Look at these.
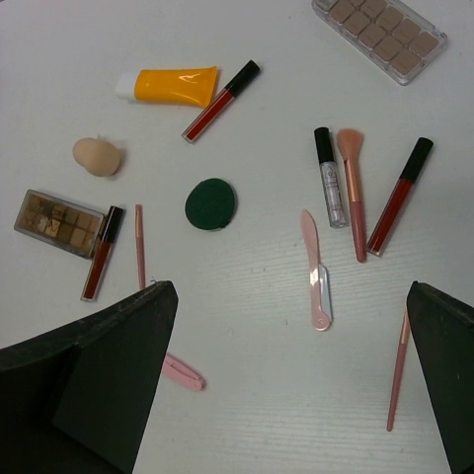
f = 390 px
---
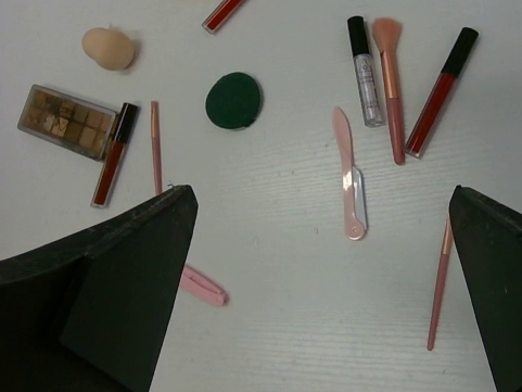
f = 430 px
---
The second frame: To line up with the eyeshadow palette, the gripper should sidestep left.
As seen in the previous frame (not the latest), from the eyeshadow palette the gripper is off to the right.
